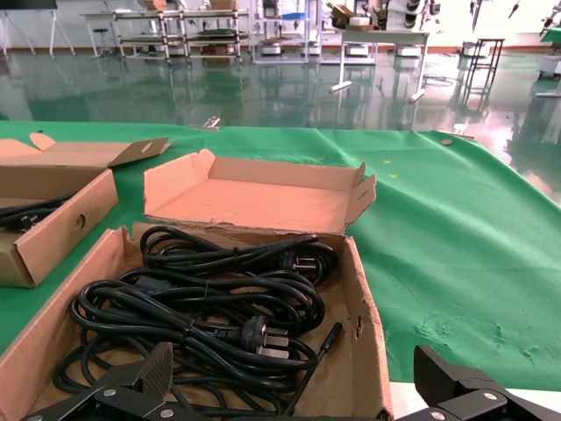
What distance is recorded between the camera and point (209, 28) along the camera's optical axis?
4.738 m

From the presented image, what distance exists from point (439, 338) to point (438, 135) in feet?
1.624

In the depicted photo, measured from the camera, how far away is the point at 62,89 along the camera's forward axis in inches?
149.47

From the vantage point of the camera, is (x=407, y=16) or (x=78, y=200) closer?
(x=78, y=200)

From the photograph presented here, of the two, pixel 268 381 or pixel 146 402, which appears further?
pixel 268 381

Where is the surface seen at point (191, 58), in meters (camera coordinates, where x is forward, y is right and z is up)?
(4.957, -1.316, 2.232)

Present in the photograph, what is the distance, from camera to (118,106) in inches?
128.73

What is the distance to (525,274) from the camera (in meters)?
0.353

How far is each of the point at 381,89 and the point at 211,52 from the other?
2.685m

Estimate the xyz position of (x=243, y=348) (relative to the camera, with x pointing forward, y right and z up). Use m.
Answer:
(0.247, -0.028, -0.098)

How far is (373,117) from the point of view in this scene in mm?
2779

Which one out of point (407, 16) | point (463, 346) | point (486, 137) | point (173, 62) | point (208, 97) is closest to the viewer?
point (463, 346)

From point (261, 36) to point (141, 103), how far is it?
2254 mm

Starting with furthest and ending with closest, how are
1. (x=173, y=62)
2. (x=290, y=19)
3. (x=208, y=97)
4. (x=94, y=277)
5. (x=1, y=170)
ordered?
(x=173, y=62)
(x=290, y=19)
(x=208, y=97)
(x=1, y=170)
(x=94, y=277)

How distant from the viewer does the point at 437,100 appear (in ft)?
10.176

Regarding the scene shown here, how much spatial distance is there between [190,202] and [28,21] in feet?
21.493

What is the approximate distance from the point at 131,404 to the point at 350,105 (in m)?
3.192

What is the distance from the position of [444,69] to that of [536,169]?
2468 millimetres

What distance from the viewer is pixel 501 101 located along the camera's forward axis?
304.0 cm

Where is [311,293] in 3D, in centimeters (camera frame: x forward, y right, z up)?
(29.6, 2.5, -7.0)

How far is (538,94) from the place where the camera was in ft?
10.440

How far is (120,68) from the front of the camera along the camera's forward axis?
4.576 metres

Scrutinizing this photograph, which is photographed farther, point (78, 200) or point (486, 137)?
point (486, 137)
